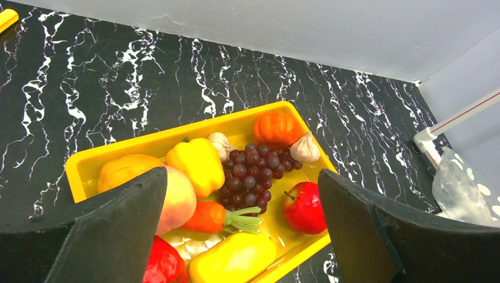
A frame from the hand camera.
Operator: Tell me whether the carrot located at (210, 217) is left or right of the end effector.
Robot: left
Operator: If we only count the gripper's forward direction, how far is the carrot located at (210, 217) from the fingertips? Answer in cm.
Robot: 5.8
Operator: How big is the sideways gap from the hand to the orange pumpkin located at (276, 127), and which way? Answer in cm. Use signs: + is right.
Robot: +5.4
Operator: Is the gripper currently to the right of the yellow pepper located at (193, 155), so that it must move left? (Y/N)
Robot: Y
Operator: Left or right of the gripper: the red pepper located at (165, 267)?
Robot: left
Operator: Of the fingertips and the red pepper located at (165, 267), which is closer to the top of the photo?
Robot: the fingertips
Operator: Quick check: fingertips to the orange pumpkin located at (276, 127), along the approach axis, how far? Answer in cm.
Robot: 21.2
